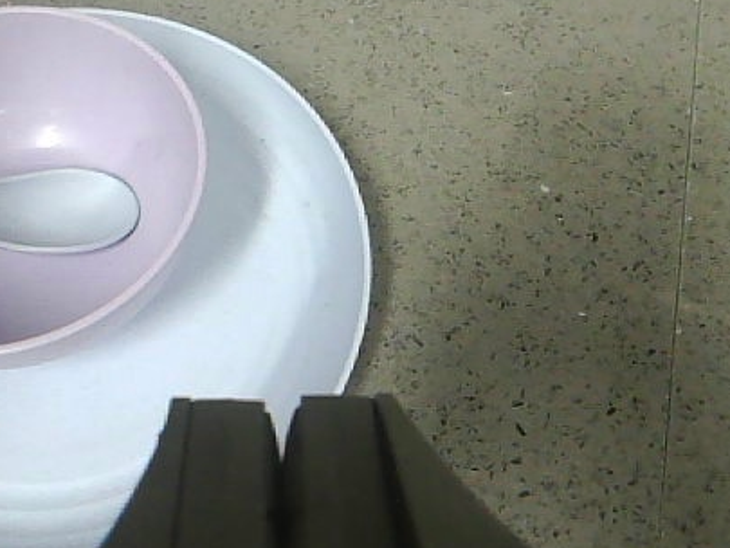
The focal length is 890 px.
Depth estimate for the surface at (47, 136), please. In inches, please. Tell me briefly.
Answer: Its depth is about 12.9 inches.
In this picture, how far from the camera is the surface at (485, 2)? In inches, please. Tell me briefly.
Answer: The camera is 16.0 inches from the surface at (485, 2).
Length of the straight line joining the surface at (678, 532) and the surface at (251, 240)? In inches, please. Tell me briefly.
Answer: Approximately 6.7 inches.
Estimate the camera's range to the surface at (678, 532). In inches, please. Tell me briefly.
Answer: It's about 12.0 inches away.
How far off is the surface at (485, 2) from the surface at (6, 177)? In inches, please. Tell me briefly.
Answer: That's roughly 8.8 inches.
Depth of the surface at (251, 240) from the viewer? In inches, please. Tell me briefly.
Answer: About 13.0 inches from the camera.
